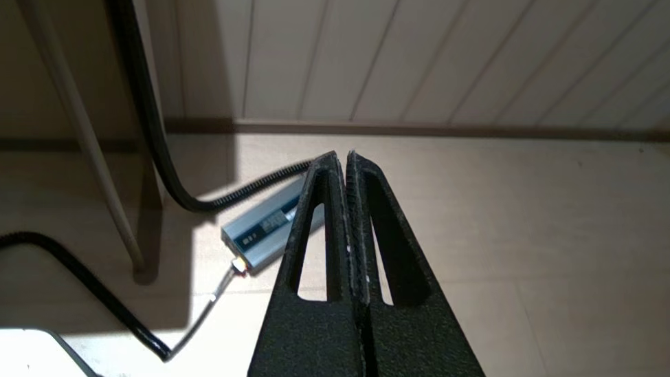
Distance of the grey power box from the lens? Answer 'skip' if you can't see it. 881mm.
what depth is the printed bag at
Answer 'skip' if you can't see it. skip
Which one is closer up, the spot at pixel x=494, y=229 or the spot at pixel x=271, y=52? The spot at pixel x=271, y=52.
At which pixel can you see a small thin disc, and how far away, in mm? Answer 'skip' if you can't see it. skip
Give me the depth of the spot at pixel x=205, y=276. 848mm.
